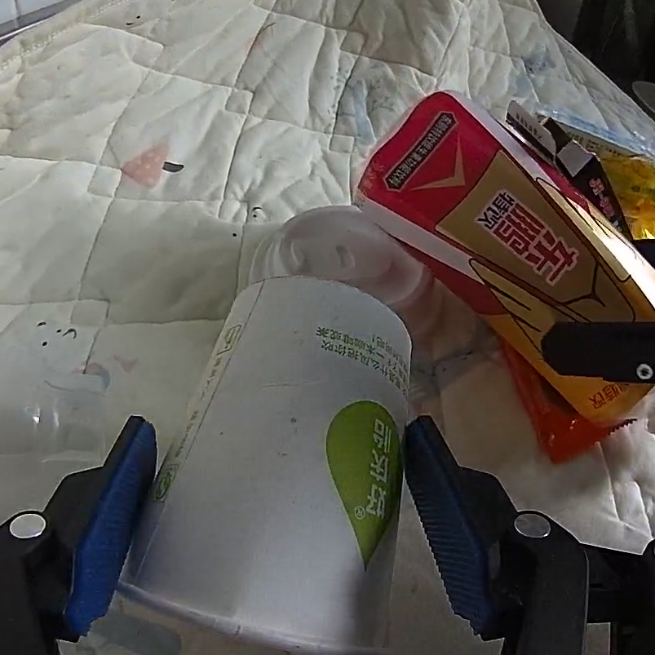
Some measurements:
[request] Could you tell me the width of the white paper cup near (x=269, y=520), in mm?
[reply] 48 millimeters
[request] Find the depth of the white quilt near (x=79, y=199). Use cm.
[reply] 24.9 centimeters
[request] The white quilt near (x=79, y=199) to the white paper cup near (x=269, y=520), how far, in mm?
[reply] 217 millimeters
